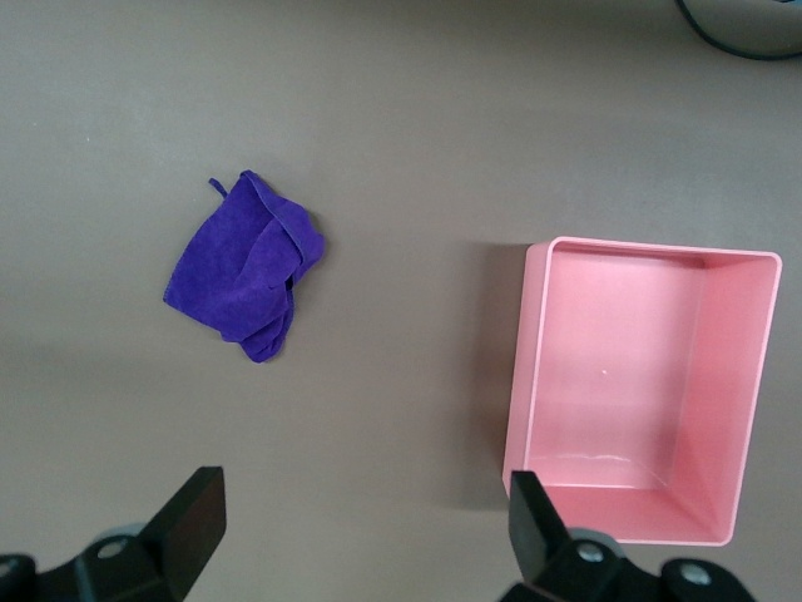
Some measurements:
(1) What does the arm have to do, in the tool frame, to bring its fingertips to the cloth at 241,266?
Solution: 162 millimeters to the left / 57 millimeters up / 372 millimeters forward
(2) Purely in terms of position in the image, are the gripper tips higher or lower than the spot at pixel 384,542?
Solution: higher
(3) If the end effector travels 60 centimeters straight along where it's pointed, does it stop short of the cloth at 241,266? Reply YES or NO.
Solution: NO
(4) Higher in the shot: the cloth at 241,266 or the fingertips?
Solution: the cloth at 241,266
